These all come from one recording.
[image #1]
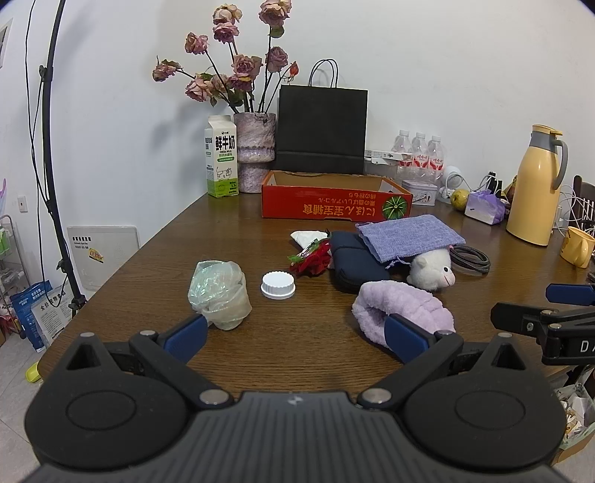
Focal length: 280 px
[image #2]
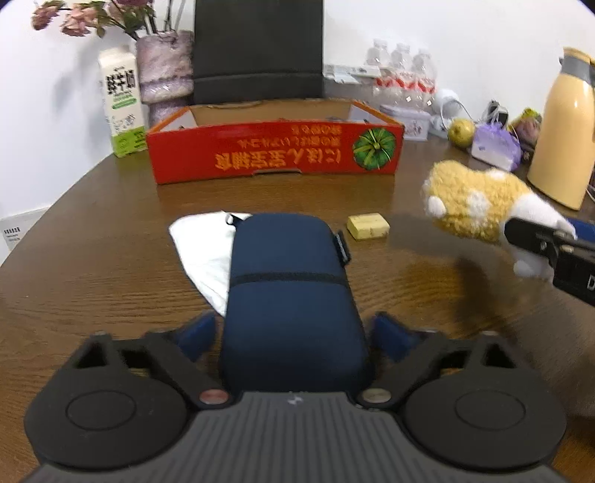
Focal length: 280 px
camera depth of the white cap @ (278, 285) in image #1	31 centimeters
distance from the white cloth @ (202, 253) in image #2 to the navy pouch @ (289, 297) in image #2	9 centimeters
